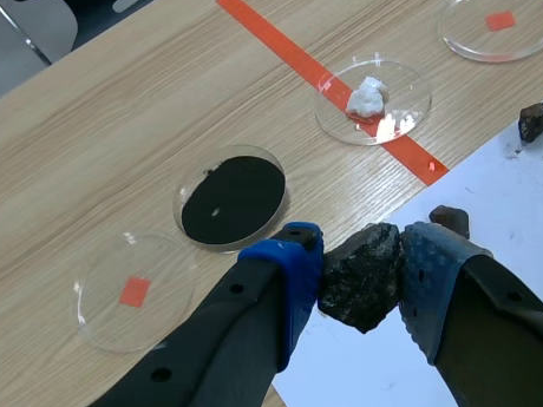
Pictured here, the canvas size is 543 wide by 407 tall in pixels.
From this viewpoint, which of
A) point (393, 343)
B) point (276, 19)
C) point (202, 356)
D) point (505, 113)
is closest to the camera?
point (202, 356)

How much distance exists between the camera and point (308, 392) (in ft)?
0.850

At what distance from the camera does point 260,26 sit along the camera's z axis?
17.89 inches

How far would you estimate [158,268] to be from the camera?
1.101 ft

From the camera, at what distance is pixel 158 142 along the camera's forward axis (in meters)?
0.406

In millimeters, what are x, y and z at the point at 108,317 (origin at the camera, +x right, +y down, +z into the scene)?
(-113, 80, 324)

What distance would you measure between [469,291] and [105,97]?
429 mm

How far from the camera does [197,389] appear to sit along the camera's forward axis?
0.234 ft

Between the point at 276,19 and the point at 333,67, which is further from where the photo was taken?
the point at 276,19

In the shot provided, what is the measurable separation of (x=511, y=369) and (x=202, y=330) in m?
0.058

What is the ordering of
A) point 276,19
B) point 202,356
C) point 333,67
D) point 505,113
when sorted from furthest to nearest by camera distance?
point 276,19 → point 333,67 → point 505,113 → point 202,356

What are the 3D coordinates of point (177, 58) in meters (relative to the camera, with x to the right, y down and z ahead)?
(-0.088, -0.137, 0.461)

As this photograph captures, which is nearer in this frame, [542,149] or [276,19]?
[542,149]

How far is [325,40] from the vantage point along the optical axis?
0.420 m

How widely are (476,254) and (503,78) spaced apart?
0.966ft

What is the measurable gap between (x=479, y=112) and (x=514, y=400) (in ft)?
0.960

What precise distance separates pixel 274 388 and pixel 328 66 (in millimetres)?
267

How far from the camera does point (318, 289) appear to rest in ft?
0.424

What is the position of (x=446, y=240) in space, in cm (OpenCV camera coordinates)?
(4.3, 0.9, 11.1)

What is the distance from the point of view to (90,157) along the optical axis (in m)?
0.419

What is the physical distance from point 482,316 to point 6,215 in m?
0.414

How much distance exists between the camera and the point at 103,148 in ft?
1.380

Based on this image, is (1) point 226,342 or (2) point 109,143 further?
(2) point 109,143
